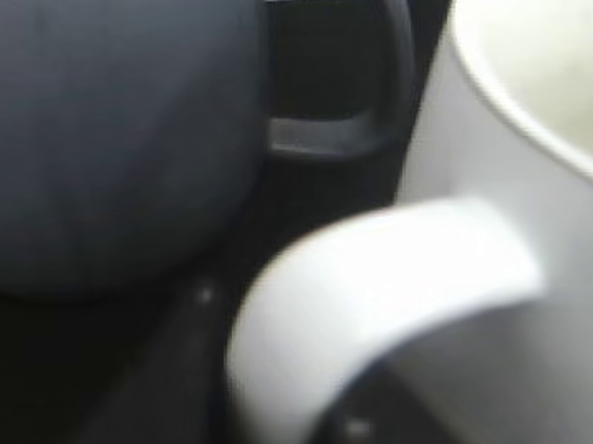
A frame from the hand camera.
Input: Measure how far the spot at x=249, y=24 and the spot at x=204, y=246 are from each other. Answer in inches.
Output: About 2 in
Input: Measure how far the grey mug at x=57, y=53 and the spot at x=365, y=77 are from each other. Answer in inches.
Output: About 5 in
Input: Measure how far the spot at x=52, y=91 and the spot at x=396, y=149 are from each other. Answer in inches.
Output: About 4 in
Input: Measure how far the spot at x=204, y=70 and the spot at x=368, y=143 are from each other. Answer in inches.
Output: About 2 in
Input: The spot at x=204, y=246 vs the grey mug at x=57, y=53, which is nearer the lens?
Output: The grey mug at x=57, y=53
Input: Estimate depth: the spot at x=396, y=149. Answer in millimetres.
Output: About 223 mm
